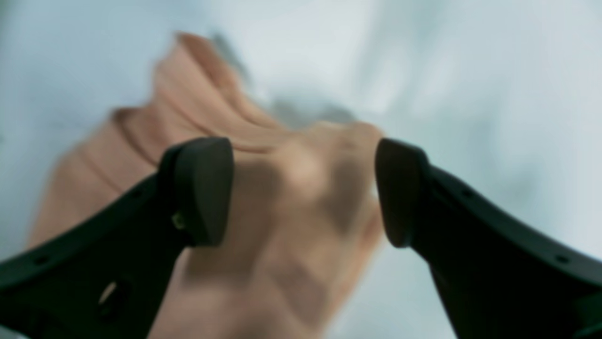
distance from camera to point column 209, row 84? 182 mm.
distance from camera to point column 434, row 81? 170 mm.
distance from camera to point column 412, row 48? 176 mm.
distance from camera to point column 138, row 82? 202 mm.
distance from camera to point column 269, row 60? 189 mm.
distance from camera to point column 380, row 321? 156 mm.
